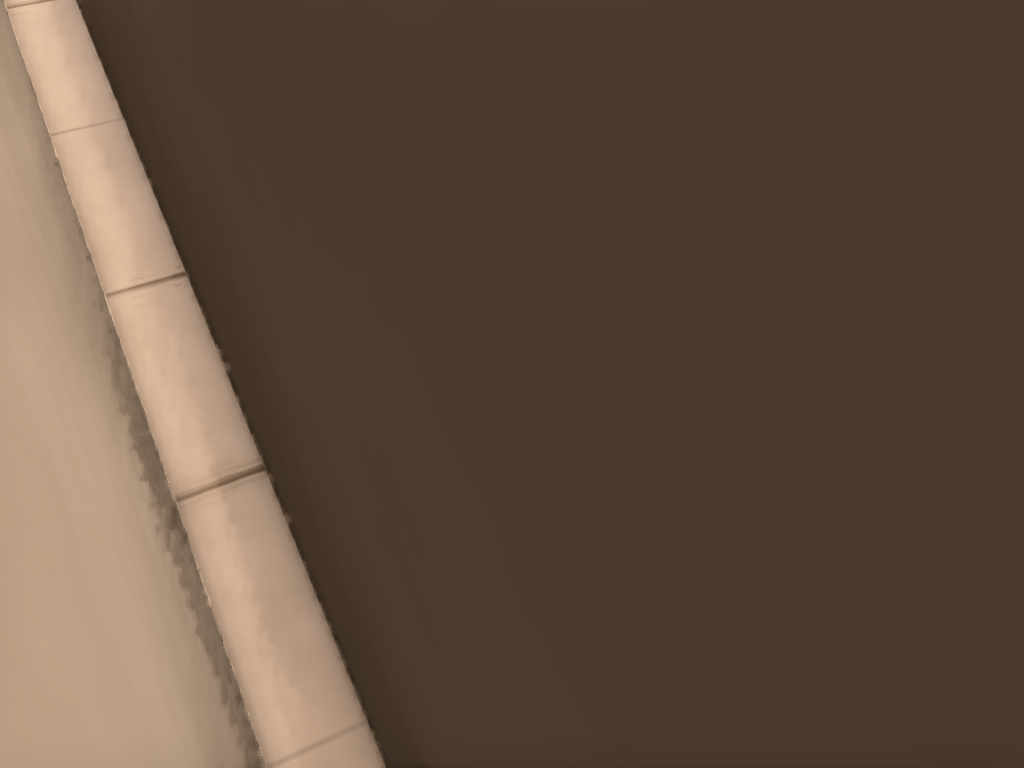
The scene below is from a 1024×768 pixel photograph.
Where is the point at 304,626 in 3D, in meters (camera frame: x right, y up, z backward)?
(-0.206, -0.241, -0.945)

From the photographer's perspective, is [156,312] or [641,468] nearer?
[641,468]

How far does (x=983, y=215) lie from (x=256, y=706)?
92.1 cm

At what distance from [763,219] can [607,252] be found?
0.131 feet

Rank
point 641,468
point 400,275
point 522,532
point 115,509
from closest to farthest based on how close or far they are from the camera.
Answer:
1. point 641,468
2. point 522,532
3. point 400,275
4. point 115,509

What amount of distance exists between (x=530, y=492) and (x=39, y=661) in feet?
0.345

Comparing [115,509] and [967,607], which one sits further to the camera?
[115,509]

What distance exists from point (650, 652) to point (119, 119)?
1.336 m

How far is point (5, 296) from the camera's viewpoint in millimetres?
276

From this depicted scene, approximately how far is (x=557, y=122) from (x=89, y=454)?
0.872ft

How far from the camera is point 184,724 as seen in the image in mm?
336

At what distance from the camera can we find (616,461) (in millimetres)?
168

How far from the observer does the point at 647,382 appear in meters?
0.147

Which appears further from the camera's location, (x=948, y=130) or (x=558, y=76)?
(x=558, y=76)

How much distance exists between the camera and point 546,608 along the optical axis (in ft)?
0.782

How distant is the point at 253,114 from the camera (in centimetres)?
38.5

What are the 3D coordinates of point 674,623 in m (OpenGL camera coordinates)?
(0.029, -0.043, -0.169)

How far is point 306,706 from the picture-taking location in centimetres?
90.2

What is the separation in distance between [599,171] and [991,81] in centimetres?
6.9

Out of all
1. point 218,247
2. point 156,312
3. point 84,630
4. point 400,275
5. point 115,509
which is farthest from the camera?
point 156,312

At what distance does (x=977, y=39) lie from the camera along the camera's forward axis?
0.249 ft

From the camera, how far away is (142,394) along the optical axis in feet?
3.528

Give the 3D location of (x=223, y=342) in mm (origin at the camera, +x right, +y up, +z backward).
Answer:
(-303, 44, -999)
